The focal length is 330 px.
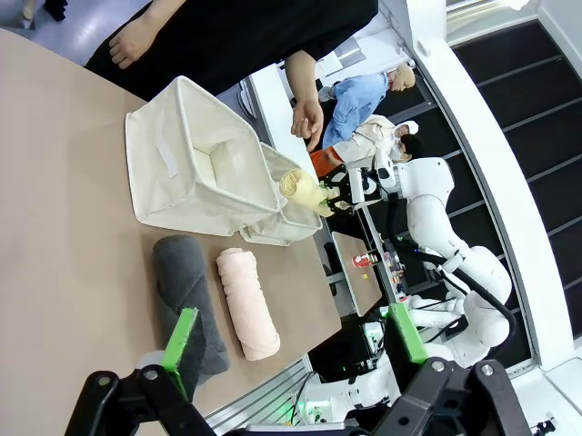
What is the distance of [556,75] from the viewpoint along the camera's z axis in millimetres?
3006

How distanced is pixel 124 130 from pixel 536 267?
4.23 metres

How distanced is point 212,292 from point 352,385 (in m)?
0.65

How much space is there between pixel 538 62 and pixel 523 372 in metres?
4.06

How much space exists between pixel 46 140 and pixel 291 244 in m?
0.80

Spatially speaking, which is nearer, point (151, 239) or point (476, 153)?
point (151, 239)

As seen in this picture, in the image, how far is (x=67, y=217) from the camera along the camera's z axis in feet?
1.17

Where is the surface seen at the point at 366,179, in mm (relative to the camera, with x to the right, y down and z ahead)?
(177, -101, 743)

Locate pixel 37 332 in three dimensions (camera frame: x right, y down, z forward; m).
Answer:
(-0.269, 0.117, 0.265)

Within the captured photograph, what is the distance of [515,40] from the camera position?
3.23m

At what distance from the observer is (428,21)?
308.4 cm

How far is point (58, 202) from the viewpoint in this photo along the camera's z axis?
350mm

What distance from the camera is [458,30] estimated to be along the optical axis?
350.0 centimetres

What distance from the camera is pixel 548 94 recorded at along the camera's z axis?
3081mm

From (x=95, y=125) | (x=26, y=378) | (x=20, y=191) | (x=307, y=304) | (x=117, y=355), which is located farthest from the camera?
(x=307, y=304)

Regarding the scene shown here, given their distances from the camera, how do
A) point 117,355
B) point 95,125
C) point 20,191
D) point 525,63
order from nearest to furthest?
point 20,191 < point 117,355 < point 95,125 < point 525,63

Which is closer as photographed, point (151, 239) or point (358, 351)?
point (151, 239)

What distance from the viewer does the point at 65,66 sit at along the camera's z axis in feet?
1.34

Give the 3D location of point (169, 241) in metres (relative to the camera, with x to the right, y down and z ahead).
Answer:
(-0.175, 0.026, 0.459)

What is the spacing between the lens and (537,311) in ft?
10.15

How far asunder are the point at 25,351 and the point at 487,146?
430.6cm

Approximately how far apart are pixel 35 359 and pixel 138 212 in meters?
0.28
